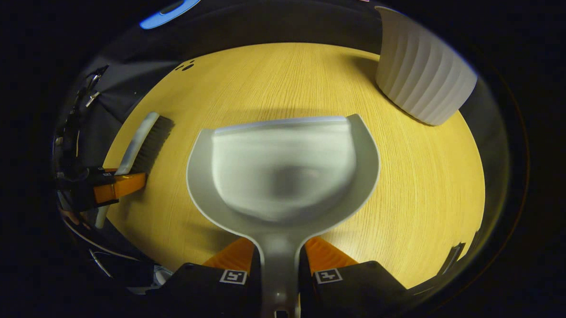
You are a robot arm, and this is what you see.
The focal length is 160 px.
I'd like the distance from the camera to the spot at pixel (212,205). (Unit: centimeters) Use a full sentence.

Along the camera's viewing axis, the spot at pixel (212,205) is 13.4 cm out.

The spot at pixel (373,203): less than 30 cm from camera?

yep

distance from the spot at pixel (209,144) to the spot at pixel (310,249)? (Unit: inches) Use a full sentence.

Measured in 3D, the distance from the spot at pixel (209,144) to the spot at pixel (310,249) is 6.5 in.

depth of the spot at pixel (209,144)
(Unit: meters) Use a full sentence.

The spot at pixel (209,144) has a depth from the camera of 0.171 m.

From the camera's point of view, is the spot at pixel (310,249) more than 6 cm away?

yep

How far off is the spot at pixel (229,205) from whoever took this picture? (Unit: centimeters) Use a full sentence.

Relative to the camera, the spot at pixel (229,205) sits at a depth of 14.7 cm.

